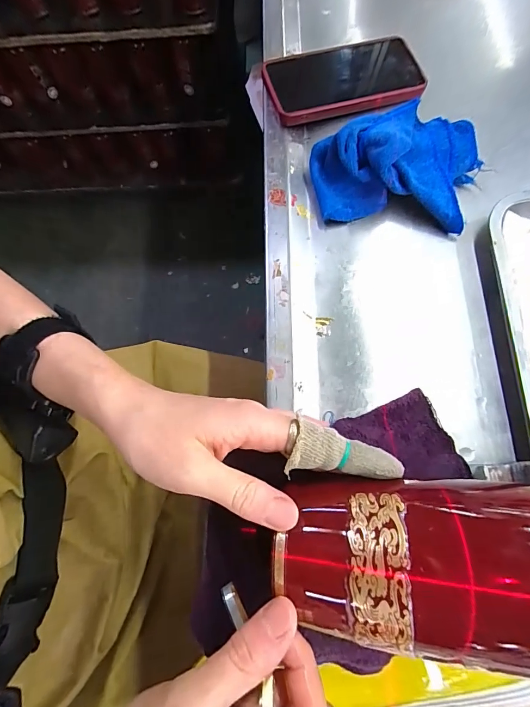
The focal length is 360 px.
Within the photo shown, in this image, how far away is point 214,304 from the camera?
1.118m

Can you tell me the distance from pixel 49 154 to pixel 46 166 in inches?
1.99

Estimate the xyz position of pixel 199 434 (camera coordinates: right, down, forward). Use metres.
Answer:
(-0.035, 0.044, 0.194)

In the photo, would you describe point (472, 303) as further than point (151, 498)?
No

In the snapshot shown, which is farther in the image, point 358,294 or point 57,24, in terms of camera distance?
point 57,24

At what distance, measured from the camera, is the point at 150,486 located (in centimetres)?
37.8

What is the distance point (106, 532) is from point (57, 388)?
16.7 cm

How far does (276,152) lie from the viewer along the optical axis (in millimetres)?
378

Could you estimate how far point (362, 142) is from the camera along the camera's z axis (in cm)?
32.3

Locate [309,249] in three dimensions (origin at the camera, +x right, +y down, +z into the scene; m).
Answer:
(0.043, -0.101, 0.348)

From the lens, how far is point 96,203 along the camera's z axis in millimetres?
1202

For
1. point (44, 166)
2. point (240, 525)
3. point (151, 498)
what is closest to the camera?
point (240, 525)

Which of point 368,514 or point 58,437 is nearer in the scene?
point 368,514

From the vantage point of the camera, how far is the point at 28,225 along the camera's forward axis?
125.8 cm

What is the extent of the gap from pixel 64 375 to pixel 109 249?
1272 millimetres

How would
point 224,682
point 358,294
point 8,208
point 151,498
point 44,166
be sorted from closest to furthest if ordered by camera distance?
1. point 224,682
2. point 358,294
3. point 151,498
4. point 44,166
5. point 8,208

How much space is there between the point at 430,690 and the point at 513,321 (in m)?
0.283

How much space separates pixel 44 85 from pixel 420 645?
1.198 meters

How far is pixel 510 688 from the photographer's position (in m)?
0.242

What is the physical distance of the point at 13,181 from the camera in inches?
44.30

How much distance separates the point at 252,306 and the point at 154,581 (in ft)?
2.755

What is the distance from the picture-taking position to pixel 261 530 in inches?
9.75

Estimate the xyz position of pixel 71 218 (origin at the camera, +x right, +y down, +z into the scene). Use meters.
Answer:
(-0.675, -0.470, 1.249)
